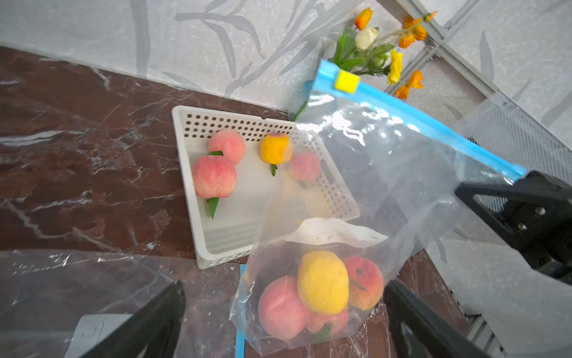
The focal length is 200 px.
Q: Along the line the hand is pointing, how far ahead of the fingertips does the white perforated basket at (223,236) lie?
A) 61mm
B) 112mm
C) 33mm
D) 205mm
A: D) 205mm
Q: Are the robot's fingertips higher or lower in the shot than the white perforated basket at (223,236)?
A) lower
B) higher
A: A) lower
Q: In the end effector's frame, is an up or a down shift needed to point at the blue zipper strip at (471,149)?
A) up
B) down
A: A) up
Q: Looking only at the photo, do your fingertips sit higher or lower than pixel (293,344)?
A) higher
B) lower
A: A) higher
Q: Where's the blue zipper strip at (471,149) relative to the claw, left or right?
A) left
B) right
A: B) right
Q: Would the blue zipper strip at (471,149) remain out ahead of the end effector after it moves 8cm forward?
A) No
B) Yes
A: B) Yes
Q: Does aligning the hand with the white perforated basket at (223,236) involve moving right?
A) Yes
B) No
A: B) No
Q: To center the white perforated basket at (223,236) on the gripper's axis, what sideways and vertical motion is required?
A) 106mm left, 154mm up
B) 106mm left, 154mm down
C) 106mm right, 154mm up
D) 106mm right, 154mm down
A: B) 106mm left, 154mm down
